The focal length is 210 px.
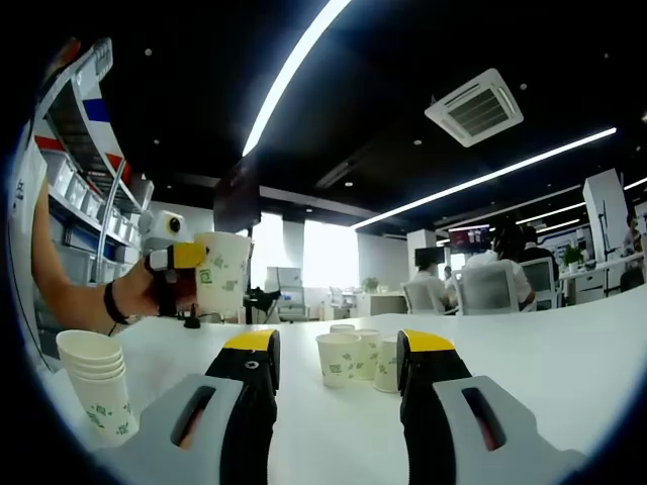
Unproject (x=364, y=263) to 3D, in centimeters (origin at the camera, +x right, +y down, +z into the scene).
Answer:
(86.0, 82.8, 618.2)

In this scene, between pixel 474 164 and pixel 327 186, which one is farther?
pixel 327 186

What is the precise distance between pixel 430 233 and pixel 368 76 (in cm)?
560.7

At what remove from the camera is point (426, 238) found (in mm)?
6248

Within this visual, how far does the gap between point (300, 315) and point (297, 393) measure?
10.307ft

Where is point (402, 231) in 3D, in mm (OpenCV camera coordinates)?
(2204, -94, 6738)

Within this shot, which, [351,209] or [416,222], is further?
[416,222]

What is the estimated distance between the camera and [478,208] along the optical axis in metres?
4.837

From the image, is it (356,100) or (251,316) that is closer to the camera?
(251,316)

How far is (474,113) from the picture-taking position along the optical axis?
160.9cm

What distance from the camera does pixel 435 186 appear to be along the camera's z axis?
4.031 metres

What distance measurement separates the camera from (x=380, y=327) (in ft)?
2.471

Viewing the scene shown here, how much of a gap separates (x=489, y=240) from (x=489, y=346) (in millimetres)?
2621

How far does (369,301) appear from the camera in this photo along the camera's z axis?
3856 mm

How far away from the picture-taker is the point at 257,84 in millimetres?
1832

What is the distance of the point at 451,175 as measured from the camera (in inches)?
138.65

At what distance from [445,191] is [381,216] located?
177.7cm
